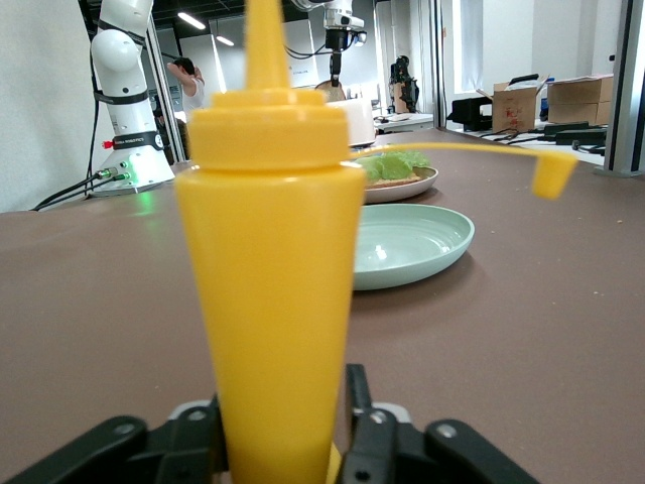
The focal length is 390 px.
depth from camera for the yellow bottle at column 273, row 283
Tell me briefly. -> About 76 mm.
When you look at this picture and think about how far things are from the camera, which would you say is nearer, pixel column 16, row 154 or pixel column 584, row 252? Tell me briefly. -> Pixel column 584, row 252, I think.
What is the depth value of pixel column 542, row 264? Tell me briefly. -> 324 mm, roughly.
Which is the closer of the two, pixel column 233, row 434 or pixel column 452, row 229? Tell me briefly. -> It's pixel column 233, row 434.
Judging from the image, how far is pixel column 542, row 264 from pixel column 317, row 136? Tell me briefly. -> 314 mm
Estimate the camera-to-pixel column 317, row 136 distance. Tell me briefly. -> Approximately 71 mm.
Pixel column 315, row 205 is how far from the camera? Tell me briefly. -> 72 mm.
